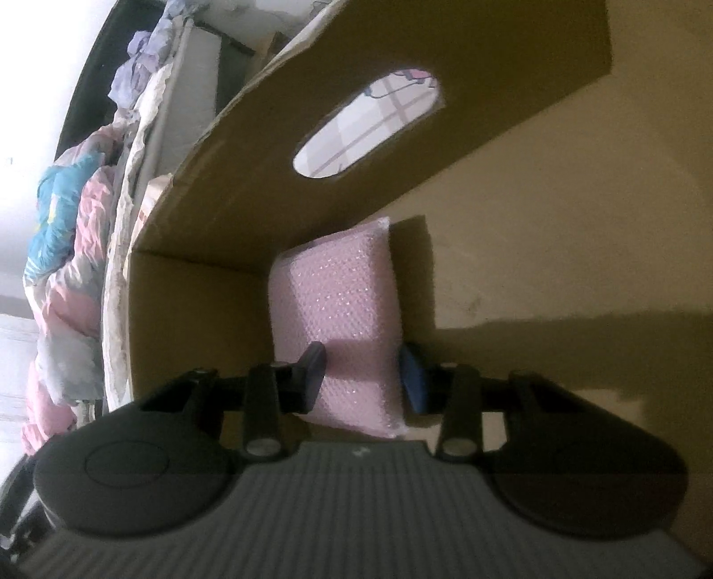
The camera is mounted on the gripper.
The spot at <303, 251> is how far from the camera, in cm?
About 16.7 centimetres
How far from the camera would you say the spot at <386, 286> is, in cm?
About 13.6 centimetres
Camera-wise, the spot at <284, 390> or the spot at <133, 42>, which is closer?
The spot at <284, 390>
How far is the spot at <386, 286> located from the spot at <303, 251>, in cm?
About 5.3 centimetres
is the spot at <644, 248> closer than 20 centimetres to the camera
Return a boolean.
True
